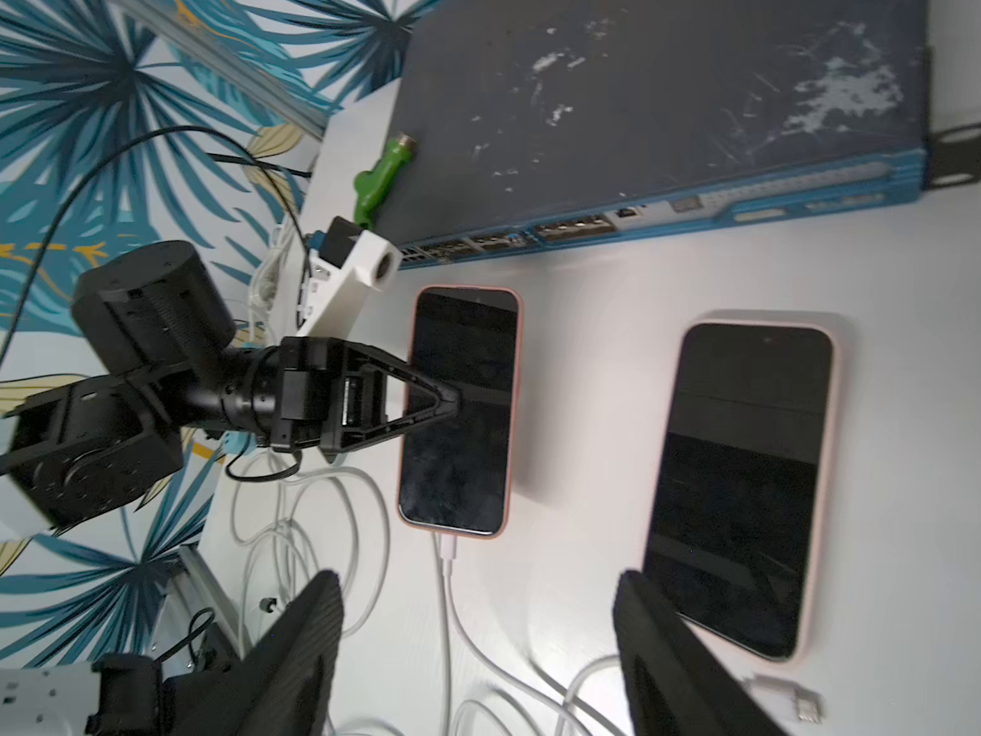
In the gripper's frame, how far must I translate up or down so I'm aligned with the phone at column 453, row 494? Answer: Down 11.7 cm
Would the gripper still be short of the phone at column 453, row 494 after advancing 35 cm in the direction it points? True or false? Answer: False
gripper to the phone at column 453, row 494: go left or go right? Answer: Left
